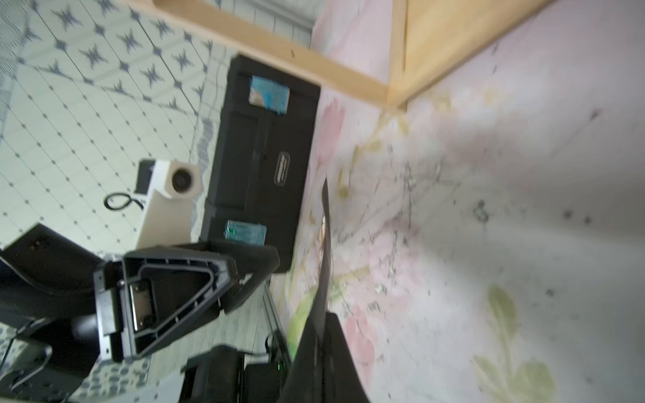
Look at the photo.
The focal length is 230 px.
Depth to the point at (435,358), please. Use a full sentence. The depth of the point at (435,358) is 151 mm.
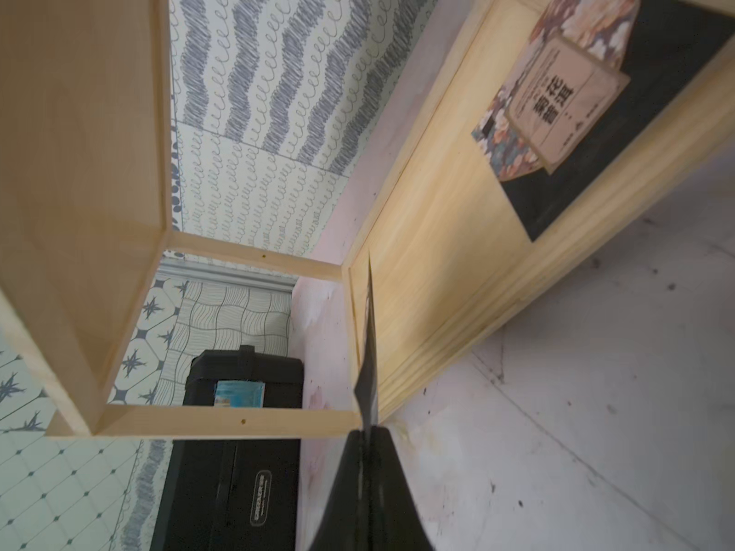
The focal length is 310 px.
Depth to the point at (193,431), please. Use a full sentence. The depth of the point at (193,431) is 220 mm.
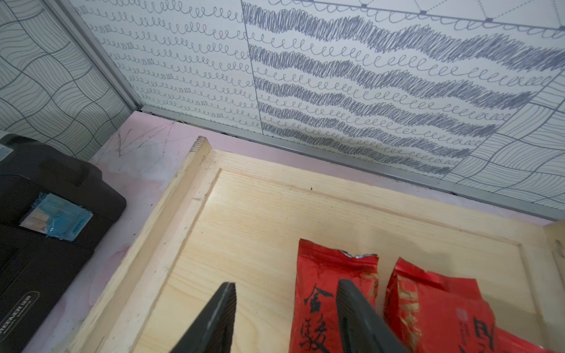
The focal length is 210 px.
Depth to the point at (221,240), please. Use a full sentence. The depth of the point at (221,240) is 171 mm.
